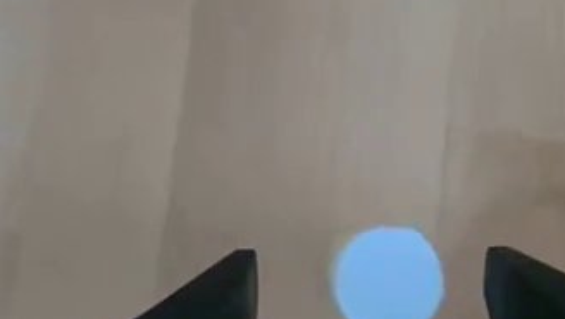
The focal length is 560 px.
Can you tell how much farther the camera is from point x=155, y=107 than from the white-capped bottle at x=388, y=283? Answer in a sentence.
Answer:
The range offset of point x=155, y=107 beyond the white-capped bottle at x=388, y=283 is 0.066 meters.
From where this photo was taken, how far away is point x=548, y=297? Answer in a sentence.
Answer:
Measured from the camera, point x=548, y=297 is 0.084 meters away.
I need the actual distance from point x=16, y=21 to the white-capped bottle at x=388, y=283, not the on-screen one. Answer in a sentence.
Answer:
The direct distance between point x=16, y=21 and the white-capped bottle at x=388, y=283 works out to 0.155 meters.
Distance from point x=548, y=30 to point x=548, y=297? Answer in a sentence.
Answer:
The 3D distance between point x=548, y=297 and point x=548, y=30 comes to 0.147 meters.
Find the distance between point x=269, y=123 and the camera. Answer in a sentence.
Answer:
Point x=269, y=123 has a depth from the camera of 0.198 meters.
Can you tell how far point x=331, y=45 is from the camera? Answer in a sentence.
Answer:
The depth at point x=331, y=45 is 0.201 meters.
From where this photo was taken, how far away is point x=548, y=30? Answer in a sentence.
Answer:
Relative to the camera, point x=548, y=30 sits at a depth of 0.201 meters.
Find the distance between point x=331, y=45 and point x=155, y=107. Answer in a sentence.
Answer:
The distance of point x=331, y=45 from point x=155, y=107 is about 0.065 meters.
